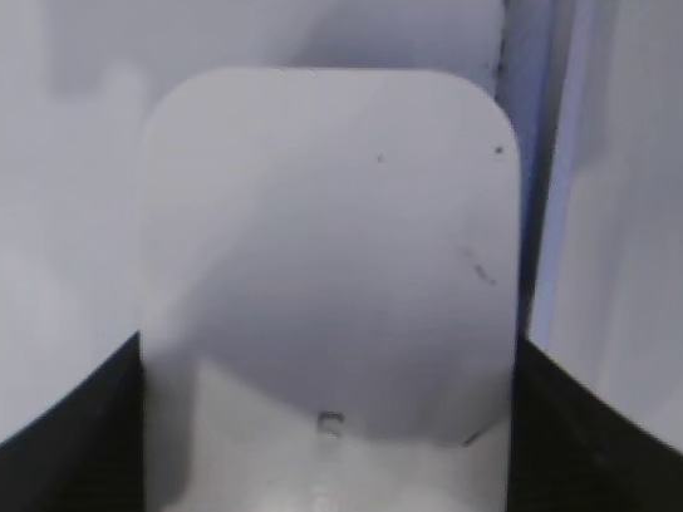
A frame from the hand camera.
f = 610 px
### Say the depth of the eraser at pixel (x=328, y=274).
Approx. 96 mm

### How far does the camera sit from point (x=240, y=490)?
Approx. 100 mm

### Say which is nearer to the lens: point (x=378, y=448) or point (x=92, y=318).
Point (x=378, y=448)

### Of point (x=455, y=296) and point (x=605, y=70), which is a longer way from the camera?
Point (x=605, y=70)

### Tell me how far it is between the eraser at pixel (x=328, y=274) and point (x=605, y=70).
Approx. 88 mm

### i need the depth for point (x=170, y=193)
Approx. 95 mm

### What's the z-distance of point (x=177, y=369) from the camera?
Approx. 99 mm

